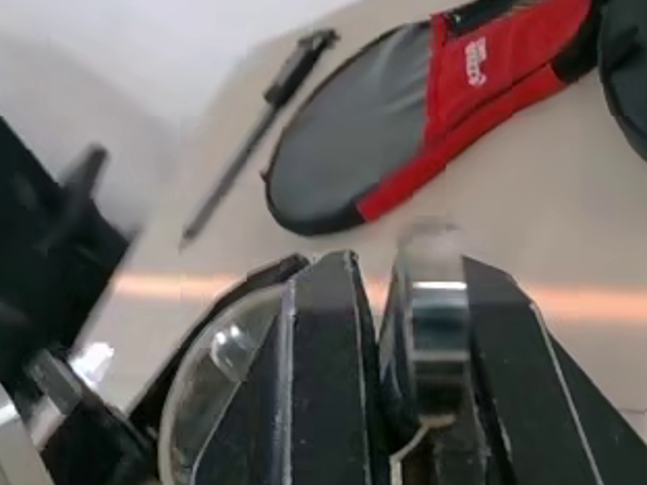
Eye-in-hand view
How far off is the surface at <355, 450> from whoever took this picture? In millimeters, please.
approx. 63 millimeters
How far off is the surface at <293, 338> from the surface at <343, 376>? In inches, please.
approx. 0.3 inches
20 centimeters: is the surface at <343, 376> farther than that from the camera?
no
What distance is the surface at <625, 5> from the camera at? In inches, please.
approx. 16.0 inches
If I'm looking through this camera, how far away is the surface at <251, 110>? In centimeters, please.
approx. 77.3 centimeters
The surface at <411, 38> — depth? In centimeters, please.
approx. 56.9 centimeters
